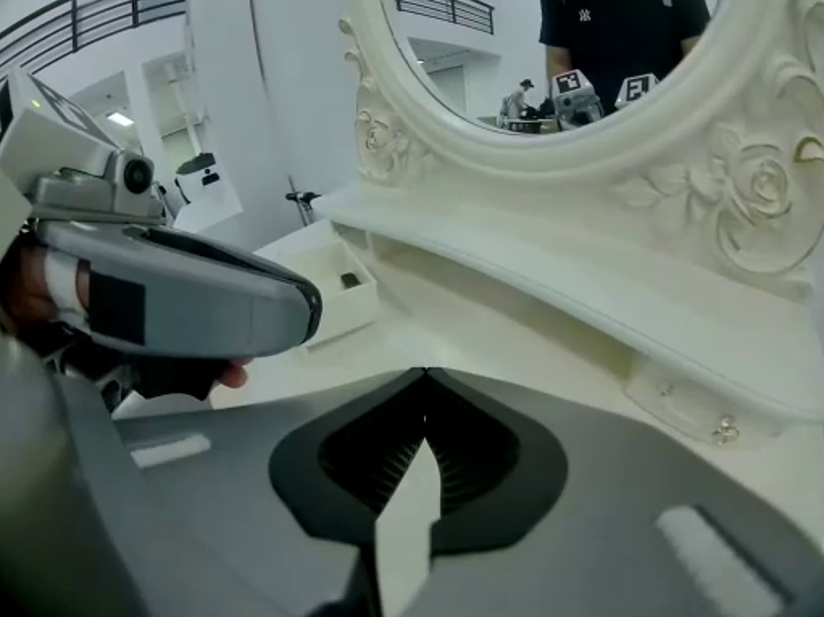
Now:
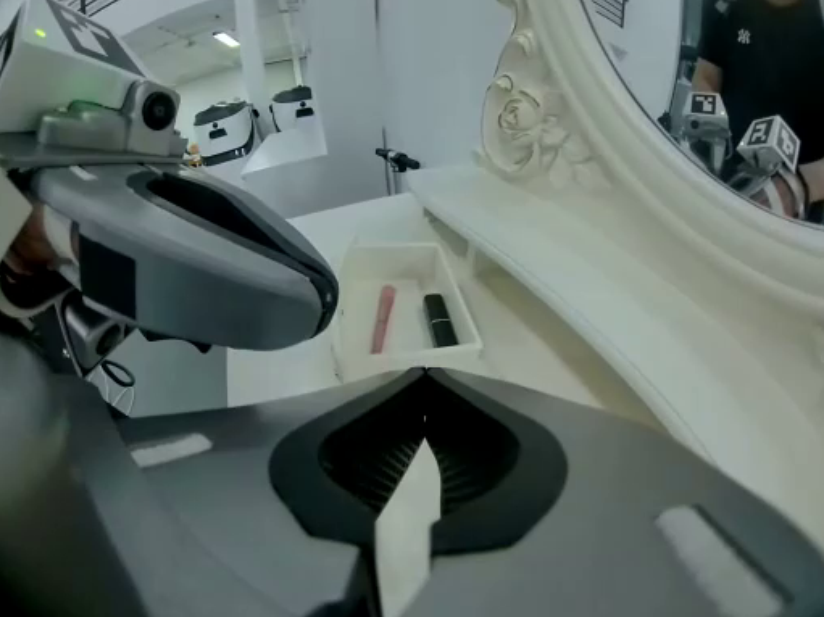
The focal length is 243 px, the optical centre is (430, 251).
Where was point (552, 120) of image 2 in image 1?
[398, 134]
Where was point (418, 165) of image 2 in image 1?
[320, 194]
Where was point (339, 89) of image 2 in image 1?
[243, 150]
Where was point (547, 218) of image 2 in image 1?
[413, 200]
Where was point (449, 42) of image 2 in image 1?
[324, 92]
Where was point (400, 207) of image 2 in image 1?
[318, 230]
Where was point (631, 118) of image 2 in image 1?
[436, 117]
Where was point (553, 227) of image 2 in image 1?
[417, 204]
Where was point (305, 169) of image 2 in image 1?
[226, 230]
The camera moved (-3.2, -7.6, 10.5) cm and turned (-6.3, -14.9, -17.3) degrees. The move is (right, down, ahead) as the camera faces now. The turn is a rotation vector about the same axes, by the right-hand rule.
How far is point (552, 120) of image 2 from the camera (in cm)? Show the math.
Same point in image 1: (398, 134)
Lens distortion: too large to triangulate
Estimated depth ≈ 24.4 cm
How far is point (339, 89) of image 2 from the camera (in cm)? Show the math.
Same point in image 1: (243, 150)
Lens distortion: too large to triangulate
Estimated depth ≈ 78.5 cm
